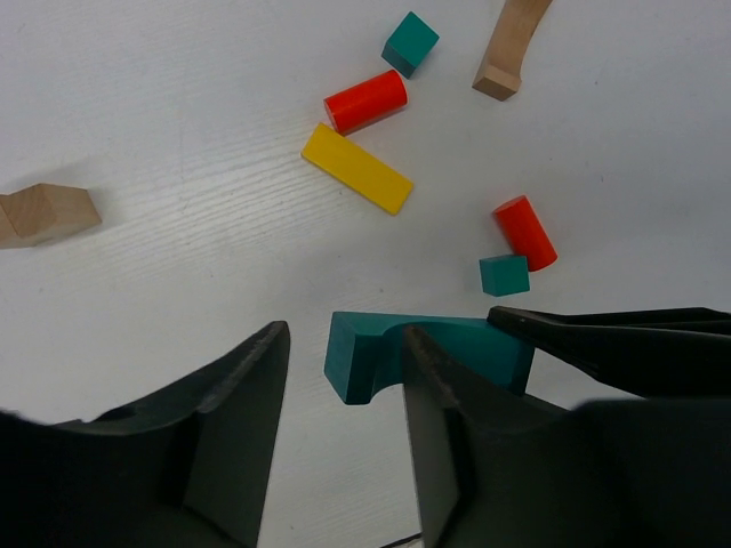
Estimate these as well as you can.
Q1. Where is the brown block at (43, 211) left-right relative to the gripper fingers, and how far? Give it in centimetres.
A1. 17.1 to the left

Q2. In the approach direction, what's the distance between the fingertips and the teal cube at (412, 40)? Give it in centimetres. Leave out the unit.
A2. 21.2

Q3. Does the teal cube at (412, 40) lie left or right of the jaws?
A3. right

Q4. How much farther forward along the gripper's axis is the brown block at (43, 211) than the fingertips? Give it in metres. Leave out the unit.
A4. 0.103

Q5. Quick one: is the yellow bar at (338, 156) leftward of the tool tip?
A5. yes

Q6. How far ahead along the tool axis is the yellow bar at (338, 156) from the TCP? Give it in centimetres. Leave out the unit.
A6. 16.8

